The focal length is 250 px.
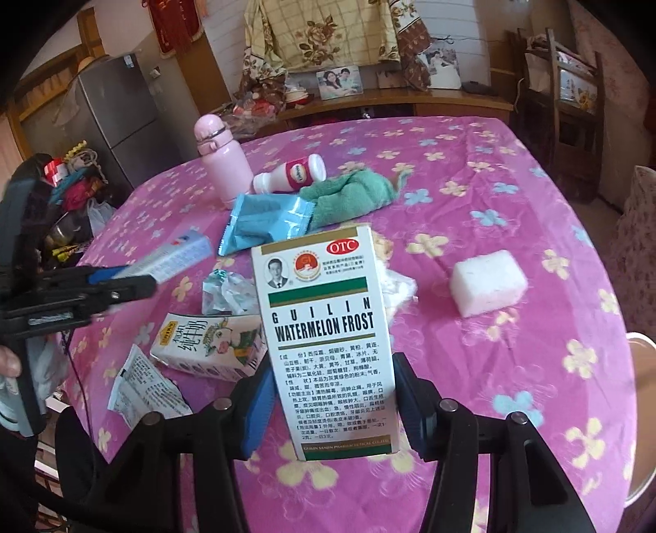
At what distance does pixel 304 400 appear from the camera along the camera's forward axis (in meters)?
0.095

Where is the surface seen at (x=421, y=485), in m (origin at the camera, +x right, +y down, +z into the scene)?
(0.057, 0.125, 0.117)

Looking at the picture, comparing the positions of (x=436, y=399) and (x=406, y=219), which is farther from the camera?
(x=406, y=219)

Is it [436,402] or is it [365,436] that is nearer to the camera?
[436,402]

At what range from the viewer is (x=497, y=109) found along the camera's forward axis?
83.1cm

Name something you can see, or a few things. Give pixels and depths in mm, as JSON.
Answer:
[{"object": "paper leaflet", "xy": [143, 389], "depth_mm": 173}, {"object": "crumpled wrapper", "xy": [228, 291], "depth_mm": 211}, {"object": "milk carton", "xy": [209, 340], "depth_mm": 180}, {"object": "white sponge", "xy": [487, 282], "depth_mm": 162}, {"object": "small bottle", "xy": [291, 174], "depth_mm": 341}, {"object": "blue pouch", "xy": [267, 221], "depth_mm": 269}]

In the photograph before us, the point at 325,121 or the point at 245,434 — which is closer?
the point at 245,434

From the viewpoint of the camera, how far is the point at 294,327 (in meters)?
0.094

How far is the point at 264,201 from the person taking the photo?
290 millimetres

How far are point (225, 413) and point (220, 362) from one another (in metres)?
0.110

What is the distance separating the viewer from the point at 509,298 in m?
0.165

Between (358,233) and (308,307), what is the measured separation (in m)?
0.033

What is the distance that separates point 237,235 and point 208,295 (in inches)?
4.31

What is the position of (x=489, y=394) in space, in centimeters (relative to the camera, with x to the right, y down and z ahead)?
(11.0, 7.4, 14.1)

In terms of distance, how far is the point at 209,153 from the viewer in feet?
1.021

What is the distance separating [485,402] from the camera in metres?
0.139

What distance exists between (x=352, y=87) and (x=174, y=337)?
1.555m

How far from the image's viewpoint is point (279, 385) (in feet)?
0.310
